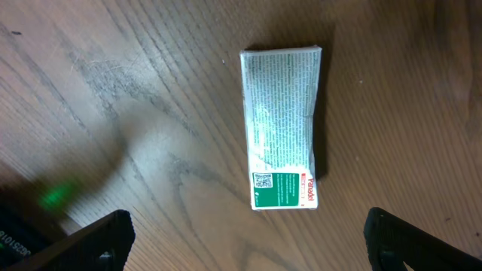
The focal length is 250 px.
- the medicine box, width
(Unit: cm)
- Approximately 4.5 centimeters
